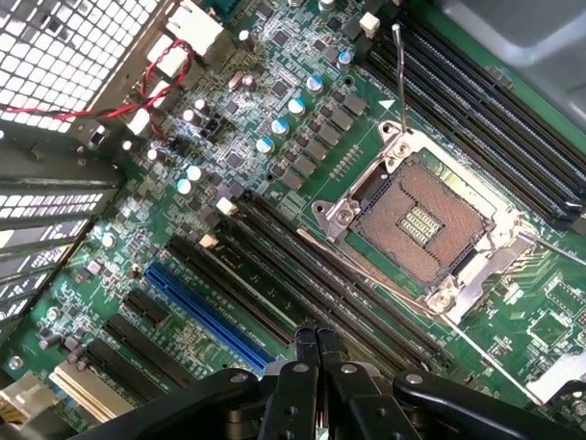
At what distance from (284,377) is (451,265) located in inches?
5.41

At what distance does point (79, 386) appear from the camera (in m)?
0.212

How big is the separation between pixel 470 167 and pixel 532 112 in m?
0.040

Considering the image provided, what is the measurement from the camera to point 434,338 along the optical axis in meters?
0.211

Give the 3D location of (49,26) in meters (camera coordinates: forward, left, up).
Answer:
(0.130, 0.084, 0.067)

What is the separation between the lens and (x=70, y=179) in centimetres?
17.2

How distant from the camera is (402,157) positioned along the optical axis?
0.199 metres

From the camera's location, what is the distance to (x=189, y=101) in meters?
0.211

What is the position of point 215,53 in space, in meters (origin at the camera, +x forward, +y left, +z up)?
(0.189, 0.039, 0.083)

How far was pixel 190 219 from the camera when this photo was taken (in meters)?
0.216

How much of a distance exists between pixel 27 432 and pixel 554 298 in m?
0.312

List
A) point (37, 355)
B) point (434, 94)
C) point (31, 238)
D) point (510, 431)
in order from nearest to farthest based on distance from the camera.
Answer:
point (510, 431) → point (31, 238) → point (434, 94) → point (37, 355)

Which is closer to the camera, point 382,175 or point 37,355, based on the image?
point 382,175

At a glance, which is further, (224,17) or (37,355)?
(37,355)

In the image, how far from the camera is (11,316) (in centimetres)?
21.3

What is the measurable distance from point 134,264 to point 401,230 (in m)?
0.154

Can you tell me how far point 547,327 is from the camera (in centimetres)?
20.7

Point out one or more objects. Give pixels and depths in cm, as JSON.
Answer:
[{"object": "motherboard", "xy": [297, 135], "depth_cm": 20.8}]
